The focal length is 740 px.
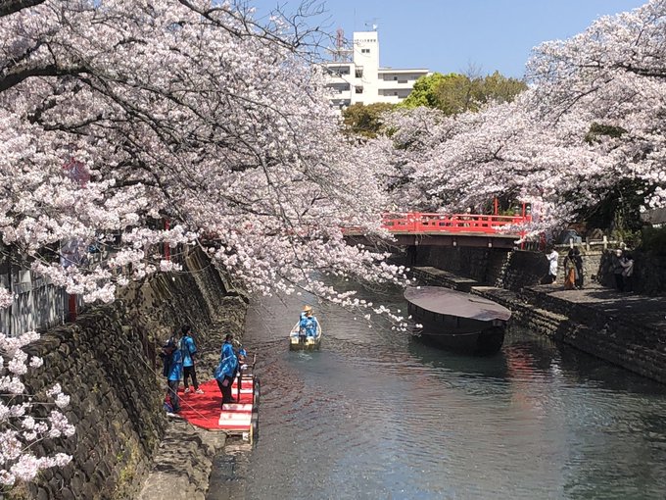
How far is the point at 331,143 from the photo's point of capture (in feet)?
69.3

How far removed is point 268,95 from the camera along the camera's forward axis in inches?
470

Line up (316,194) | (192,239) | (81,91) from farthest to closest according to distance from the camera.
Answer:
(316,194), (81,91), (192,239)

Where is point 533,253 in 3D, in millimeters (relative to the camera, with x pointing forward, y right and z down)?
(32312, 8696, 149)

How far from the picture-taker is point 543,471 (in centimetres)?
1239

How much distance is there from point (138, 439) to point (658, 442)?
954 centimetres

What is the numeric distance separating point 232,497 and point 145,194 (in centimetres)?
484

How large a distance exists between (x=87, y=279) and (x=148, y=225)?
34.0 ft

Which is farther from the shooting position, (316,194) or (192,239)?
(316,194)

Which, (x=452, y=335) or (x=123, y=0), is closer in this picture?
(x=123, y=0)

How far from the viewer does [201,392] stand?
1451 cm

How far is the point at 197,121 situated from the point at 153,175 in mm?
2072

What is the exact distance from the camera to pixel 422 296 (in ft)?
87.0

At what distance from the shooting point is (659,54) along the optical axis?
1527 cm

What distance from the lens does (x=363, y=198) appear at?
24.1m

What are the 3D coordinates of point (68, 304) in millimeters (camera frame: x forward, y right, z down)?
(9836, -3501, 718)

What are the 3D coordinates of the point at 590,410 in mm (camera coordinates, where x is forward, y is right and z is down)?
(16078, 5554, 3460)

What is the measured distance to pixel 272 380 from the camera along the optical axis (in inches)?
728

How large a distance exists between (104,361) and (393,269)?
9.51 metres

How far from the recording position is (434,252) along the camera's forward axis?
48969 mm

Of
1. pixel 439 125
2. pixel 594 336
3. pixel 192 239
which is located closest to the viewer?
pixel 192 239

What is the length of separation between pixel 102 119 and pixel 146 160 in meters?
1.89
